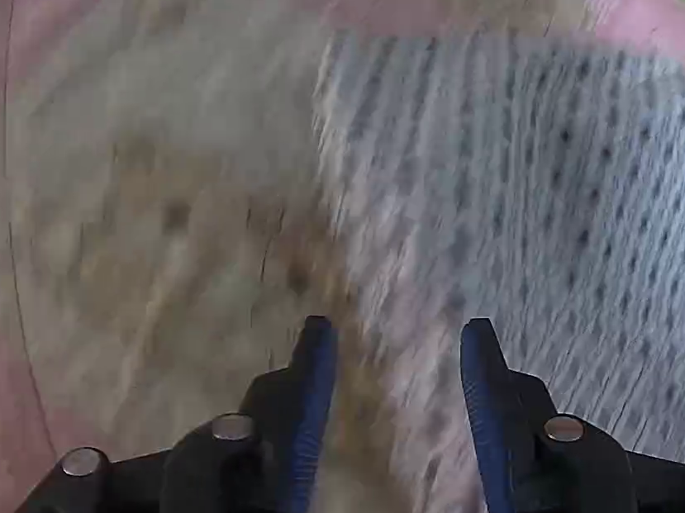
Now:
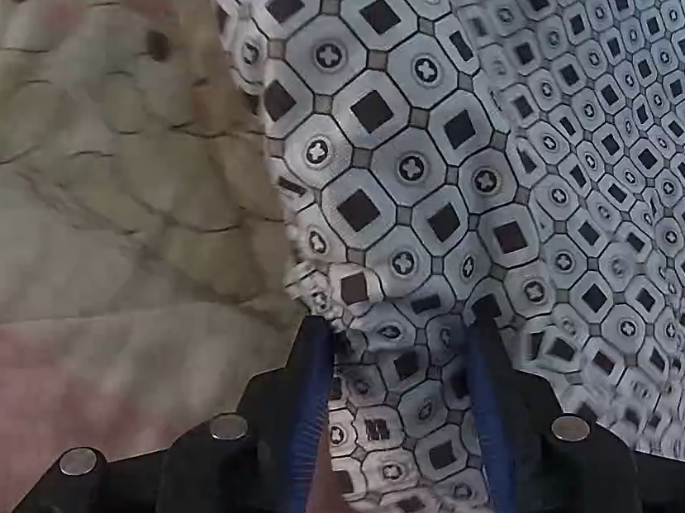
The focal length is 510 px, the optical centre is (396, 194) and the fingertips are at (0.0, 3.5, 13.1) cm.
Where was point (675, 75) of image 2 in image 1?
[674, 278]
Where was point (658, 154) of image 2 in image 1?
[653, 344]
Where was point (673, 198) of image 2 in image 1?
[660, 378]
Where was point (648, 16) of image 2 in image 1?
[660, 234]
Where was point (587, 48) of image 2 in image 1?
[613, 269]
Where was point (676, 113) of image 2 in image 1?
[671, 308]
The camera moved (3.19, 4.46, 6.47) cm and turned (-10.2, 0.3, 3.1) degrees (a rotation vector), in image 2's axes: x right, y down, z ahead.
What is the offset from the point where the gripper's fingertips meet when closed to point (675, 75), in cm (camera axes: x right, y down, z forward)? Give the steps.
Same point in image 1: (674, 278)
Lens distortion: too large to triangulate
Estimated depth ~ 18.0 cm
Right of the camera ~ 11.3 cm
Down from the camera ~ -4.8 cm
Offset = (right, down, depth) - fingertips = (11.3, -4.8, 18.0) - (0.0, 3.5, 13.1) = (11.3, -8.3, 4.9) cm
Is that point where the fingertips would close? no
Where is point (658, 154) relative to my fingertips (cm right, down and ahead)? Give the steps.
Same point in image 1: (653, 344)
Lens distortion: too large to triangulate
Estimated depth ~ 17.5 cm
Right of the camera ~ 9.9 cm
Down from the camera ~ -1.5 cm
Offset = (right, down, depth) - fingertips = (9.9, -1.5, 17.5) - (0.0, 3.5, 13.1) = (9.9, -5.0, 4.4) cm
Is that point where the fingertips would close? no
